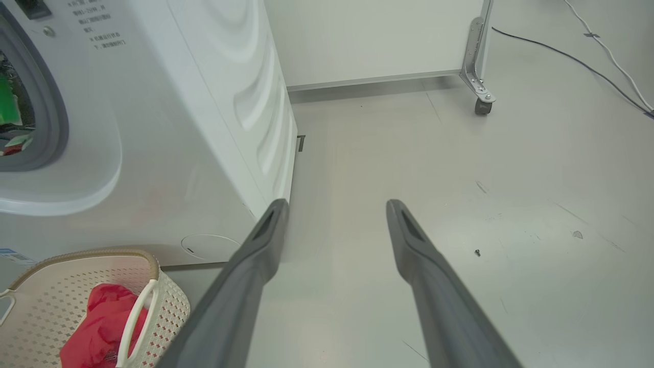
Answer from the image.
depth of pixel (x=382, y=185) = 644 mm
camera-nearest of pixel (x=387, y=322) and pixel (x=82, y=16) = pixel (x=82, y=16)
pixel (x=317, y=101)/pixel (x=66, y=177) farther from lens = pixel (x=317, y=101)
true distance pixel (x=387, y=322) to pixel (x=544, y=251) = 342 mm
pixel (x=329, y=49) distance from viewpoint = 799 mm
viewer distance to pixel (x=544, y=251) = 461 mm
